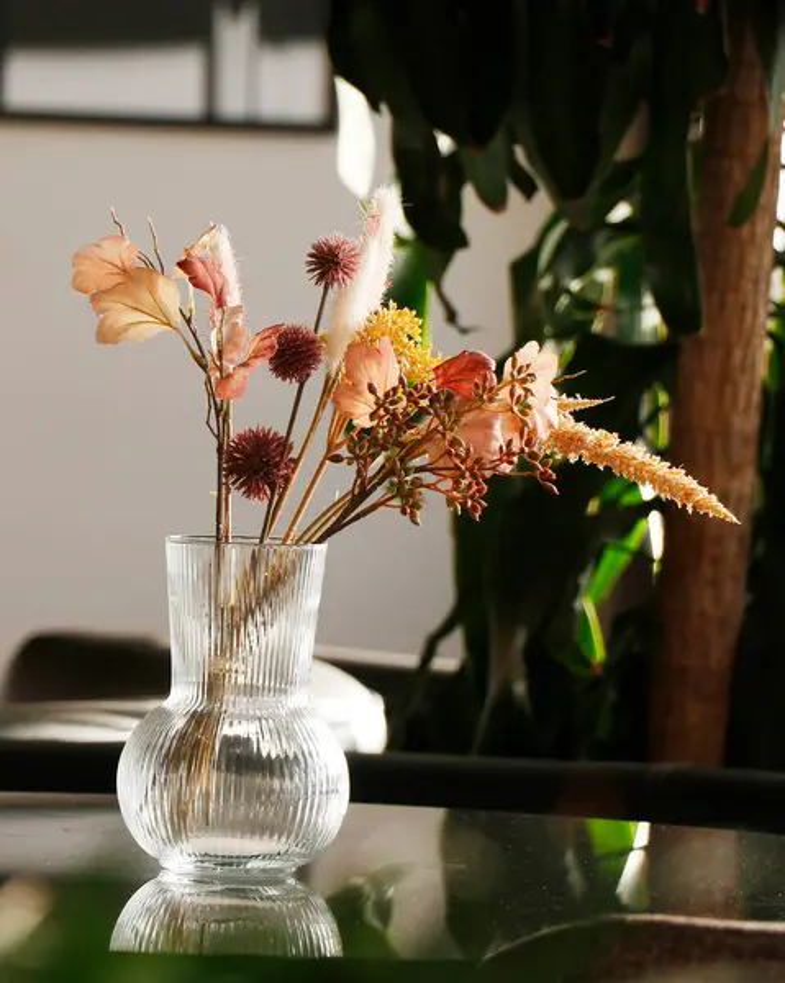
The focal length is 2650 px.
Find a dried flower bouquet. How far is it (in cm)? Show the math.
Location: (363, 389)
Edges: (72, 280), (731, 516)
Apparent size = √((731 - 72)² + (516 - 280)²) = 700 px
Physical size ≈ 37.3 cm
Distance = focal length · physical size / apparent size = 2650 · 37.3 / 700 = 141.2 cm
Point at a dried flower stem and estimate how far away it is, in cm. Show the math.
Location: (292, 420)
Edges: (263, 541), (328, 285)
Apparent size = √((328 - 263)² + (541 - 285)²) = 264 px
Physical size ≈ 14.3 cm
Distance = focal length · physical size / apparent size = 2650 · 14.3 / 264 = 143.5 cm
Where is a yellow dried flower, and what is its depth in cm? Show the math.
Location: (633, 466)
Edges: (554, 428), (738, 520)
Apparent size = √((738 - 554)² + (520 - 428)²) = 206 px
Physical size ≈ 10.8 cm
Distance = focal length · physical size / apparent size = 2650 · 10.8 / 206 = 138.9 cm
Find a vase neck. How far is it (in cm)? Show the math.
Location: (243, 621)
Edges: (241, 703), (245, 544)
Apparent size = √((245 - 241)² + (703 - 544)²) = 159 px
Physical size ≈ 8.6 cm
Distance = focal length · physical size / apparent size = 2650 · 8.6 / 159 = 143.3 cm
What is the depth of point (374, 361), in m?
1.391
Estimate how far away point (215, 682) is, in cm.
143.2
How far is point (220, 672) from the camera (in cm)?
143.2
